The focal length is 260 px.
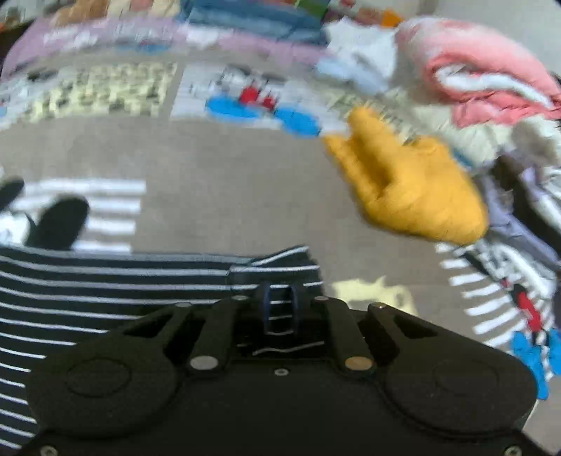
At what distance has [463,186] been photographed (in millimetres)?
277

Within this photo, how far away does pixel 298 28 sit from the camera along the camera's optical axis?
2.557ft

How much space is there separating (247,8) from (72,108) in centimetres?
75.5

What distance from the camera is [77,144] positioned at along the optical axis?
0.224 m

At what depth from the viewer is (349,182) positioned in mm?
297

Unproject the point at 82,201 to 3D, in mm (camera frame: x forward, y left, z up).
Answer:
(176, 171, 21)

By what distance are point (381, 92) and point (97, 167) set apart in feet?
2.794

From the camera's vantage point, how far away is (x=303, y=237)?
0.222 m

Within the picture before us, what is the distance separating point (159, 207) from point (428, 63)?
72.5 cm

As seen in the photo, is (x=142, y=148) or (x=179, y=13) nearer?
(x=142, y=148)

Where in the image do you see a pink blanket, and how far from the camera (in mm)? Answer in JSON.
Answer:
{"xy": [484, 88], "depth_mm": 490}

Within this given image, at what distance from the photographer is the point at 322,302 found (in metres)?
0.101

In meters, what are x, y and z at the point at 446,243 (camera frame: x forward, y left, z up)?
(0.274, -0.199, -0.022)

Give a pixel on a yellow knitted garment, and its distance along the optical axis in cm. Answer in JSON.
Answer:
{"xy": [414, 189], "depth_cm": 22.1}

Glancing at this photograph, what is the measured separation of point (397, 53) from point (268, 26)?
1.700 feet

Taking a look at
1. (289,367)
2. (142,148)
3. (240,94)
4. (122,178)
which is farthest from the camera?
(240,94)

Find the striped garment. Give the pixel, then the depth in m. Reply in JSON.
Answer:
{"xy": [105, 288], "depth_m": 0.132}

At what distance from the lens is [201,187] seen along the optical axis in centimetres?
22.8

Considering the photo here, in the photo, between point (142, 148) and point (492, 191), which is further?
point (492, 191)

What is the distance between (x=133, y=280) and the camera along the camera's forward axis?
5.60 inches
